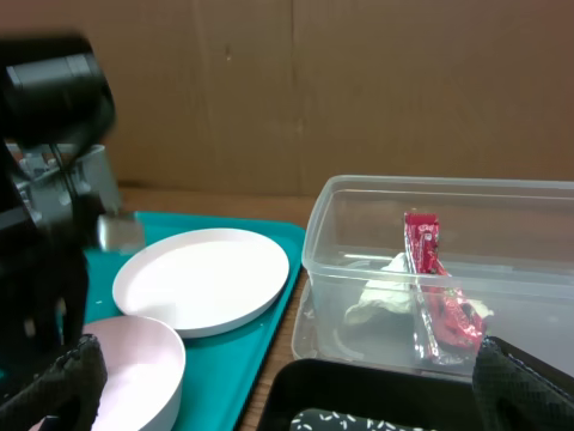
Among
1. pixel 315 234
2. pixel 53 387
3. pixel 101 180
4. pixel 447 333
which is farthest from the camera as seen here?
pixel 101 180

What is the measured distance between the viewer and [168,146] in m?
0.667

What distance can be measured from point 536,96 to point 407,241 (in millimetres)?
315

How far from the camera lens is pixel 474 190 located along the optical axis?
1.310ft

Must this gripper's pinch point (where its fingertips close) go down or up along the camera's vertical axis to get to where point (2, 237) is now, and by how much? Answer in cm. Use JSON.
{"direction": "up", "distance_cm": 2.3}

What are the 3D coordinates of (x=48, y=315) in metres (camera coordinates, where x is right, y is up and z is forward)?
(-0.139, -0.058, 0.225)

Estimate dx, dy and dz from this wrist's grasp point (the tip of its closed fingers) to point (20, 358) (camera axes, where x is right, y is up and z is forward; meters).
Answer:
(-0.147, -0.044, 0.117)

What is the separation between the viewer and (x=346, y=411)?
27.7 centimetres

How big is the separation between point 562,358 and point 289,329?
8.29 inches

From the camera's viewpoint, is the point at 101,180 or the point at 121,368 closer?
the point at 121,368

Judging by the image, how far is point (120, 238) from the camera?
293mm

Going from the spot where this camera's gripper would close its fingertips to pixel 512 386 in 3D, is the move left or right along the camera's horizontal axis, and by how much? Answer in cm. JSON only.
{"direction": "right", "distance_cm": 4.6}

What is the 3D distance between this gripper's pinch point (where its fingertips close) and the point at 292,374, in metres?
0.188

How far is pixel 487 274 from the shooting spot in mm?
413

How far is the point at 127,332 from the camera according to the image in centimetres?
30.1

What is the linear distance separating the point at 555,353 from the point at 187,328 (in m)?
0.284

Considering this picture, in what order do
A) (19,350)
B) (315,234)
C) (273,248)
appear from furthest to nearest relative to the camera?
(273,248) > (315,234) > (19,350)

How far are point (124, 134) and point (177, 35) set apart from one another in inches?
8.03

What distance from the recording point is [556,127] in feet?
1.652

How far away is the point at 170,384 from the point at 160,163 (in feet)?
1.571

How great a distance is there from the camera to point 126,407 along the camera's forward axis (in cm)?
27.2

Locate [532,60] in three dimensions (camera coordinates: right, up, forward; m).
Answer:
(0.306, 0.193, 0.477)

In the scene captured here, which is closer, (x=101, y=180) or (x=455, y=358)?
(x=455, y=358)

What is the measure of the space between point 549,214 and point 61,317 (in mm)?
440

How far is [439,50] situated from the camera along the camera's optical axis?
1.635 feet

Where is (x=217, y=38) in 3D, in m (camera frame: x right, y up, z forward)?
(-0.102, 0.257, 0.563)
